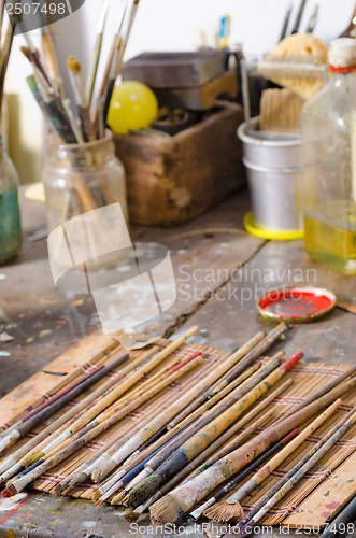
How much does the yellow plastic lid located at x=269, y=231 measure along its longest side in meters? Tell me briefly. -> It's about 0.07 metres long.
What size is the red paint lid located at x=296, y=303 along its longest edge in meters? Tell me briefly. -> Maybe 0.08 metres.
Give your best guess for how wide the glass jar located at x=82, y=180 is. (in meters) Tell me briefly. -> Just about 0.09 metres.
Compute the norm of the vector from the yellow plastic lid located at x=269, y=231 to the glass jar located at x=82, y=180. (in meters) Tell me briefly. -> I get 0.23 metres.
